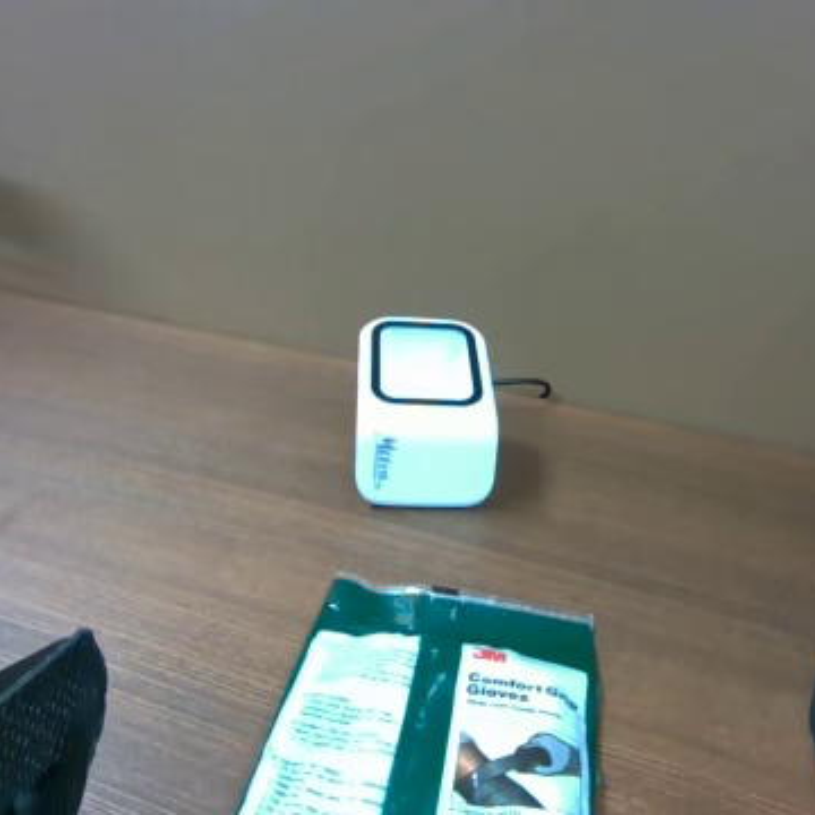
The lateral and vertical move bringing the gripper in line with the package @ (438,709) is 1.0 cm left and 17.3 cm down.
Along the gripper's pointing direction, the package @ (438,709) lies ahead of the fingertips by 15.6 cm.
